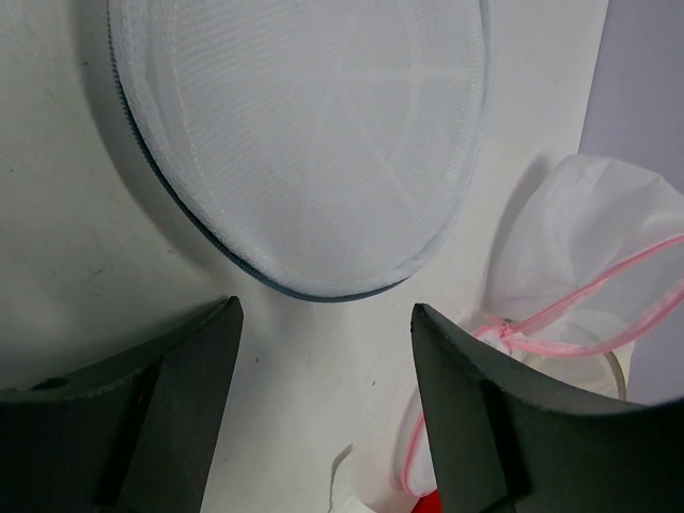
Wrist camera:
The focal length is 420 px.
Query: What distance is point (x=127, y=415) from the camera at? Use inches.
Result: Close to 2.9 inches.
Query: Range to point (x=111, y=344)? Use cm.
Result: Close to 12.0 centimetres.
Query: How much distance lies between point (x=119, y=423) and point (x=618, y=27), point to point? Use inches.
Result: About 21.2 inches.
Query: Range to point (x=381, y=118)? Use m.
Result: Looks like 0.183 metres.
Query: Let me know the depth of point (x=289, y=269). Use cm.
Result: Roughly 13.9 centimetres.
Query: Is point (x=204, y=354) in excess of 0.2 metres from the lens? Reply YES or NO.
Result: NO
